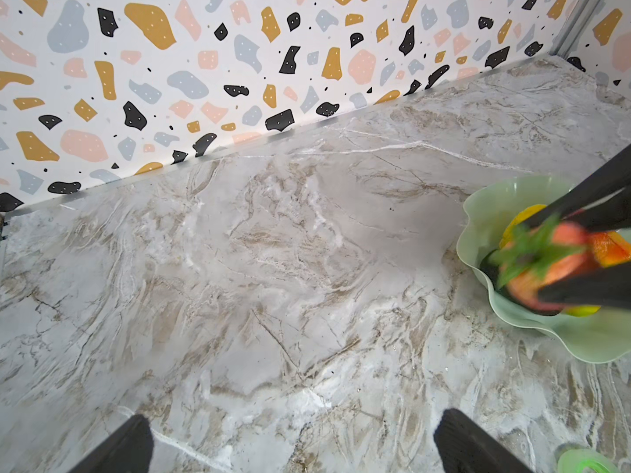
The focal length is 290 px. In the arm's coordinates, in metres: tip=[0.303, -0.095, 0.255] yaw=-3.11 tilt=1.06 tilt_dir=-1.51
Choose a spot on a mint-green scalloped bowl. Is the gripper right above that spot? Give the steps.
Mint-green scalloped bowl: at (607, 346)
Where the gripper would land: (303, 461)
Error right in the picture ≈ 0.304 m
Error up in the picture ≈ 0.085 m
Picture right, in the arm's axes = (cos(yaw), sin(yaw)) = (cos(-3.11), sin(-3.11)) = (-1.000, -0.032)
Picture up, in the arm's axes = (-sin(yaw), cos(yaw)) = (0.032, -1.000)
Move = error right · picture right + error up · picture up = 0.304 · (-1.000, -0.032) + 0.085 · (0.032, -1.000) = (-0.301, -0.095) m
Goal = tip + move = (0.303, -0.095) + (-0.301, -0.095) = (0.002, -0.190) m
Length of the move = √((-0.301)² + (-0.095)²) = 0.316 m
Lined up (within 0.02 m)? 0.316 ≥ 0.02, so no
